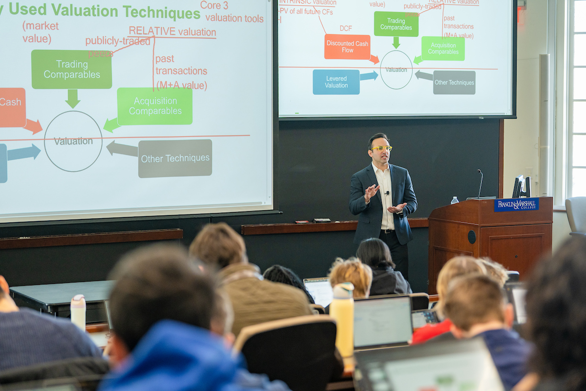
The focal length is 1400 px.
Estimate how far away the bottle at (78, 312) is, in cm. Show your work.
Edge pixels: (83, 294), (83, 331)
True size ≈ 19.0 cm
Apparent size = 331 - 294 = 37 px
Depth = focal length · true size / apparent size = 1400 · 19.0 / 37 = 718.9 cm
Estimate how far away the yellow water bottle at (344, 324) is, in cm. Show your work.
Edge pixels: (342, 282), (342, 356)
True size ≈ 29.0 cm
Apparent size = 356 - 282 = 74 px
Depth = focal length · true size / apparent size = 1400 · 29.0 / 74 = 548.6 cm
